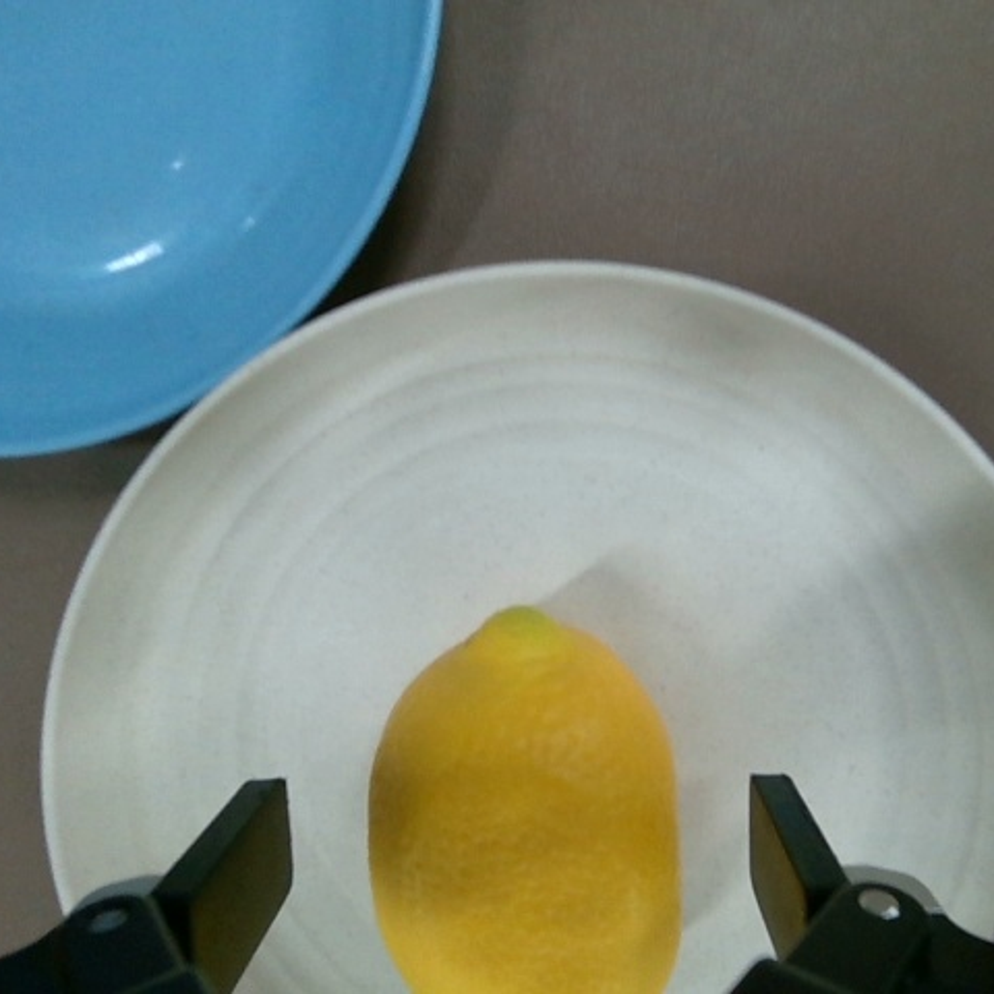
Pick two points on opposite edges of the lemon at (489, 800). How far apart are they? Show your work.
Actual span ≈ 6.0 cm
Edges: (369, 800), (676, 800)
Span in pixels = 676 - 369 = 307 px
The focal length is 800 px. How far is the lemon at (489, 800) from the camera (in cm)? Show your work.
Depth = focal length × actual span / span in pixels = 800 × 6.0 / 307 = 15.6 cm
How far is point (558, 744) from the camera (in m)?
0.15
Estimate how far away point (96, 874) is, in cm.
17.1
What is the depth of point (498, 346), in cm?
16.7
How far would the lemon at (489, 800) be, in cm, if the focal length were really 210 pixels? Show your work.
Depth = focal length × actual span / span in pixels = 210 × 6.0 / 307 = 4.1 cm
